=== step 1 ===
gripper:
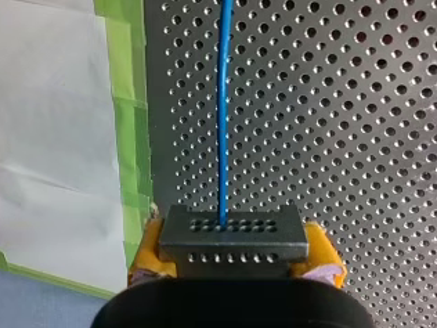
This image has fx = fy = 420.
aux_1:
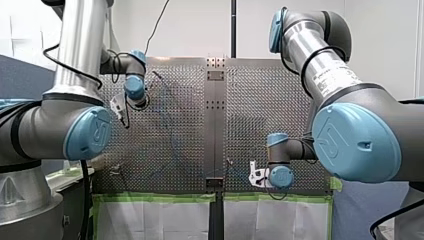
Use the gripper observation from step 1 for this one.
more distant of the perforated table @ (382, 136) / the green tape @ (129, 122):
green tape
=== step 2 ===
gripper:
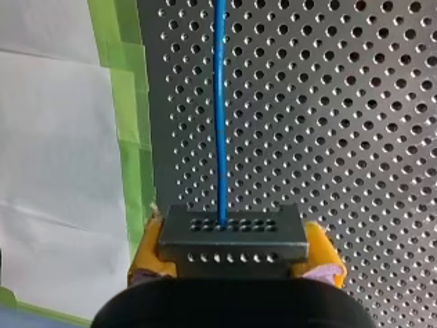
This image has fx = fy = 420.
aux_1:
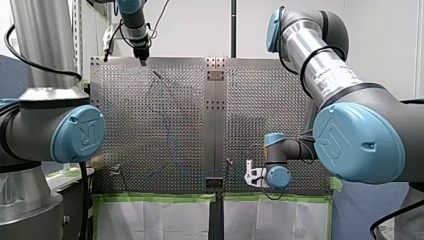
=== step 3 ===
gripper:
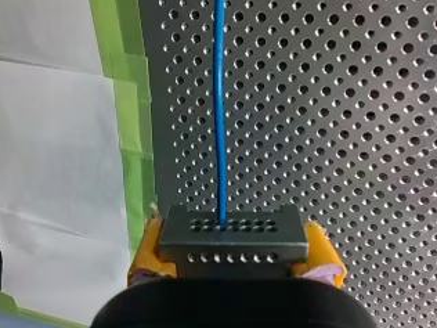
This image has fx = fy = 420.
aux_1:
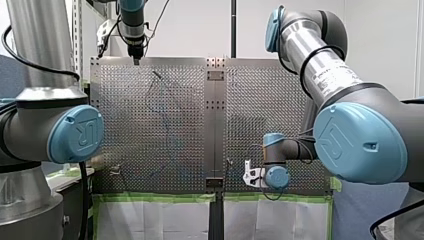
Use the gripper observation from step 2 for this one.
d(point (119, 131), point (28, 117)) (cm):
12.5
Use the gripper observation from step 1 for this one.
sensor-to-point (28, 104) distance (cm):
51.0
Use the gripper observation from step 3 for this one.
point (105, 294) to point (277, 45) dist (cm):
45.1
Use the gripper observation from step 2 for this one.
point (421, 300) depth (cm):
45.4
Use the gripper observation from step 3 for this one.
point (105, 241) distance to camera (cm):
56.6
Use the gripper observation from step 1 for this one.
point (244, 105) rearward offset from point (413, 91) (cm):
5.7
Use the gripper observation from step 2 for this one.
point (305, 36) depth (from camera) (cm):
35.3
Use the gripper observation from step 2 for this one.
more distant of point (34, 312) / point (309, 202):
point (34, 312)
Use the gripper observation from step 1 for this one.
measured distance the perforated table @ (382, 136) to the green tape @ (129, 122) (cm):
26.1
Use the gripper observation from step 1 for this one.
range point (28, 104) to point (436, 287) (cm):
51.4
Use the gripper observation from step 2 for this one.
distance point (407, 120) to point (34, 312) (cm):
67.0
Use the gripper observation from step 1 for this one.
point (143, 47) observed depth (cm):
40.7
